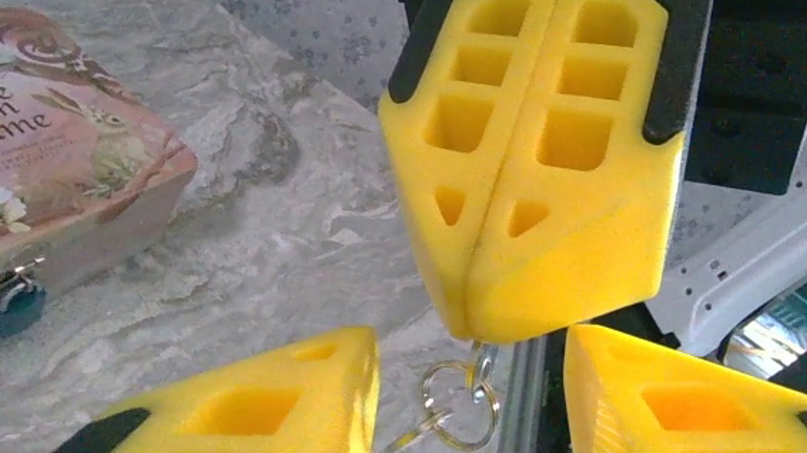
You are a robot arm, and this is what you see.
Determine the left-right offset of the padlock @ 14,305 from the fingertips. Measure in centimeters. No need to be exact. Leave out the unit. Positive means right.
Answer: -25
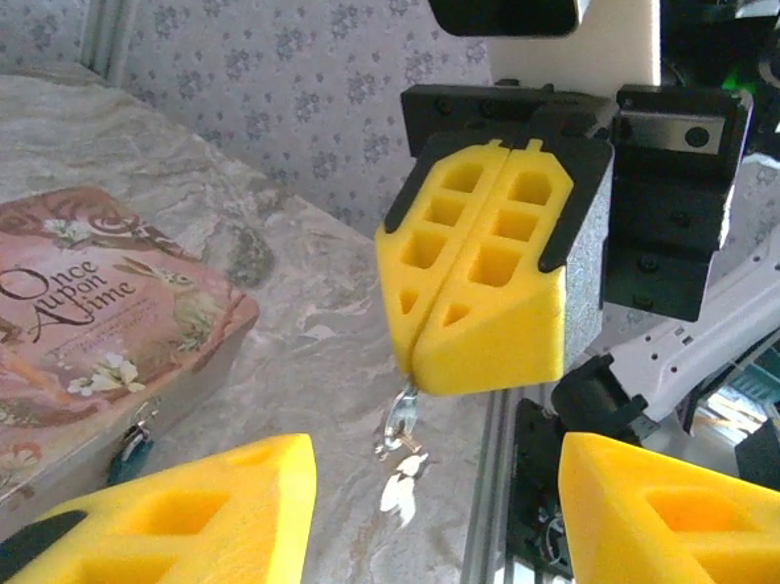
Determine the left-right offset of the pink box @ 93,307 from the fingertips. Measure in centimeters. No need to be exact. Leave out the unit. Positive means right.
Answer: -22
